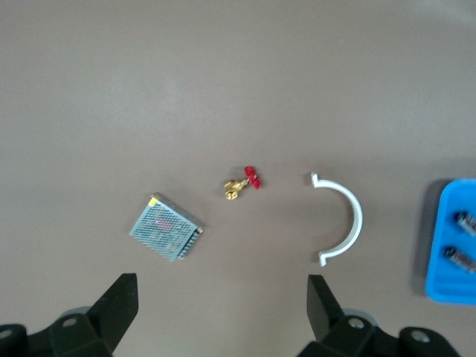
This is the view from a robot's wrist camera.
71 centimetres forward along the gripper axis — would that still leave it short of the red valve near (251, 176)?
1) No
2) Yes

1

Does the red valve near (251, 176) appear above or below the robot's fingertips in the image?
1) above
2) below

1

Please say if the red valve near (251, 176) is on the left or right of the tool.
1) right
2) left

1

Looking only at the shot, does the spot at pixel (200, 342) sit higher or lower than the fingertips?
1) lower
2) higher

1

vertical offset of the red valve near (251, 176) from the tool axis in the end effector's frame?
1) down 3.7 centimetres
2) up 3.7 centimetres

2

